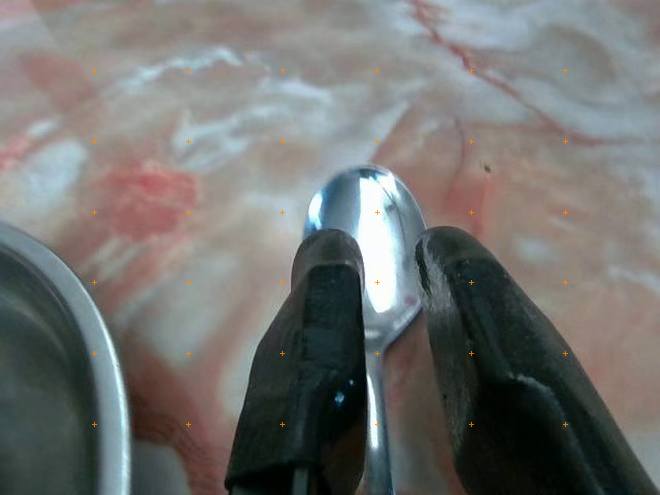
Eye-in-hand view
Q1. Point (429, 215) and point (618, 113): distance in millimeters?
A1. 115 mm

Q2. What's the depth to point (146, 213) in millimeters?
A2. 165 mm

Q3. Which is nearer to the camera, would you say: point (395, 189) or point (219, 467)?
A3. point (219, 467)

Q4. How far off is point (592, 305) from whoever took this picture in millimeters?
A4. 131 mm

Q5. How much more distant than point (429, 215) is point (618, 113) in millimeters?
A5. 34 mm

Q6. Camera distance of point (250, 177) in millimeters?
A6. 175 mm

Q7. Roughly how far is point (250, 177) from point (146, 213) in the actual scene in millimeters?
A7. 44 mm

